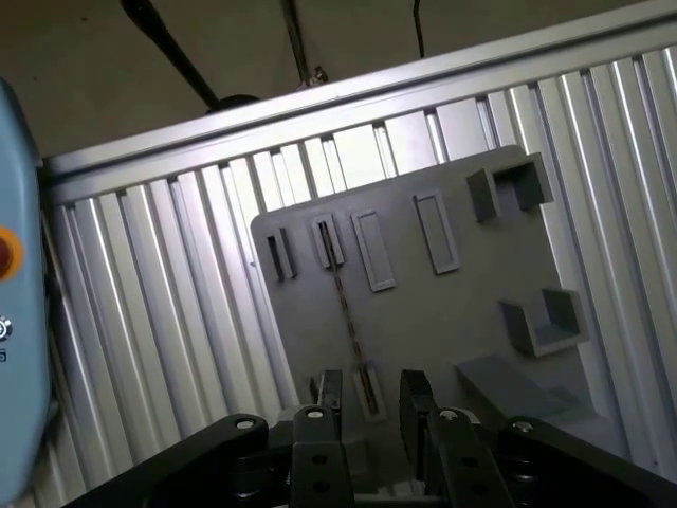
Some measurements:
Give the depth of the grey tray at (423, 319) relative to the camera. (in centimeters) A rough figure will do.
~30 centimeters
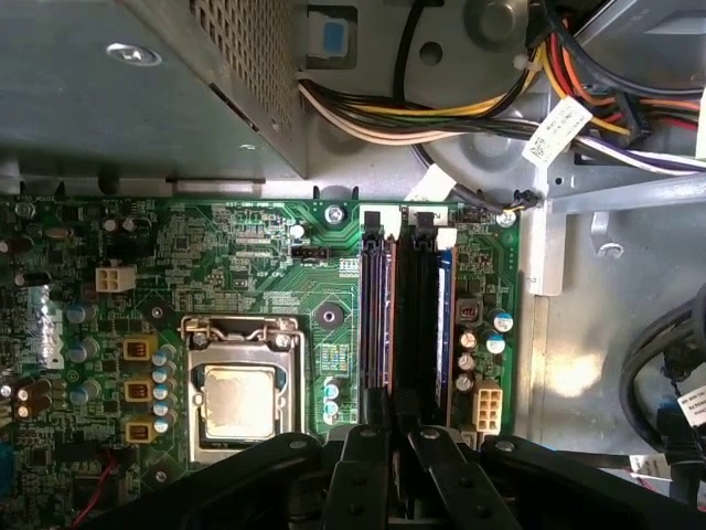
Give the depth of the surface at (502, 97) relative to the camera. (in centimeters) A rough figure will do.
~17 centimeters
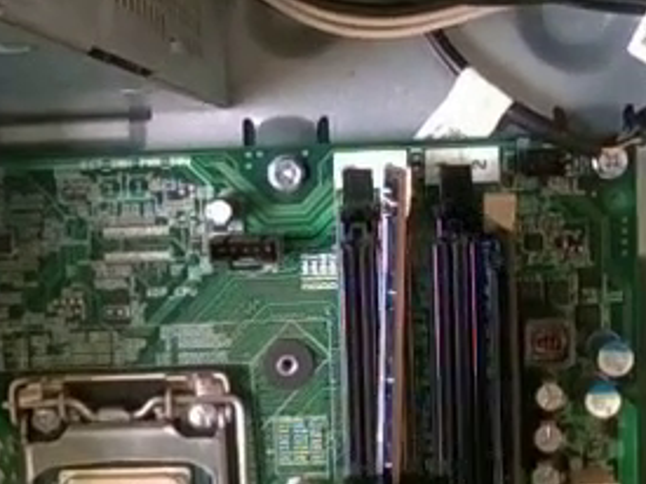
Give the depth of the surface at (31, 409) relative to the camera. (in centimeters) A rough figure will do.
~21 centimeters
